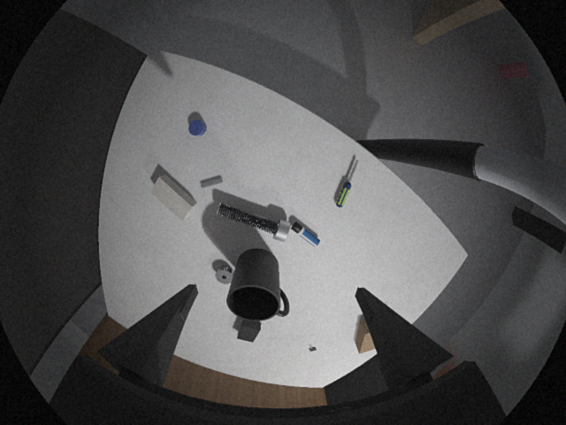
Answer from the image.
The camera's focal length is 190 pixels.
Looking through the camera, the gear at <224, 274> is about 0.300 metres away.
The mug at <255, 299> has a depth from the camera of 0.280 metres.
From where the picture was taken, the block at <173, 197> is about 0.247 metres away.
